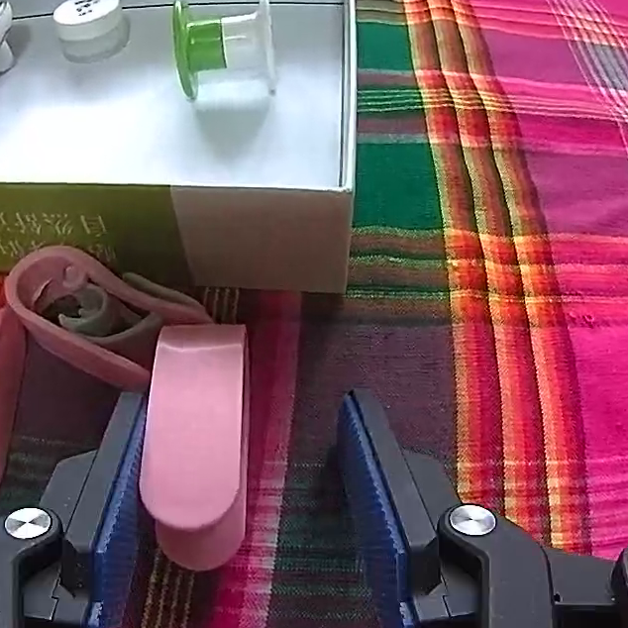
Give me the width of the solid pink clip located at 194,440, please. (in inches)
0.7 inches
